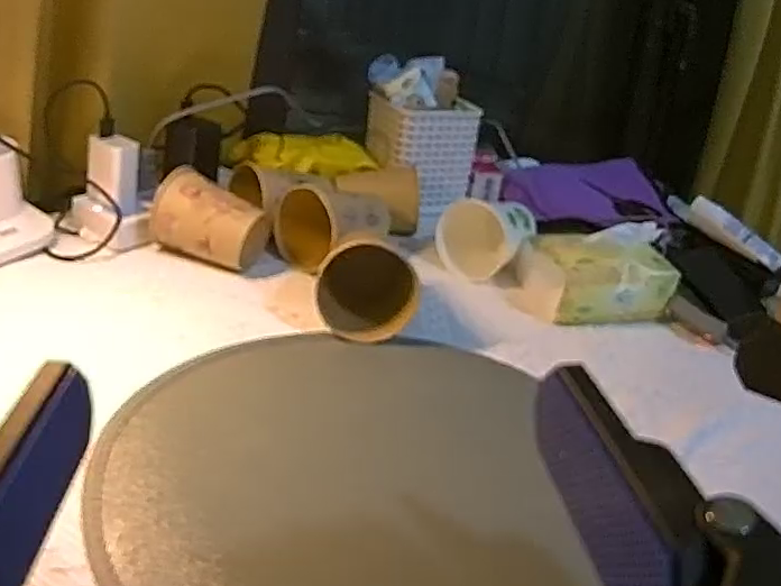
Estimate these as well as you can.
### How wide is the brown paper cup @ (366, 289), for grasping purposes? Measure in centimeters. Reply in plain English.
The true width of the brown paper cup @ (366, 289) is 7.3 cm.

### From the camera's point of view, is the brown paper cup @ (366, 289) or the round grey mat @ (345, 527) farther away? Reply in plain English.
As for the round grey mat @ (345, 527) and the brown paper cup @ (366, 289), the farther away is the brown paper cup.

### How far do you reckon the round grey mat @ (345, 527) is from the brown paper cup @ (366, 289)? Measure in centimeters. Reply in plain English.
Measured in 3D, the distance from the round grey mat @ (345, 527) to the brown paper cup @ (366, 289) is 20.5 cm.

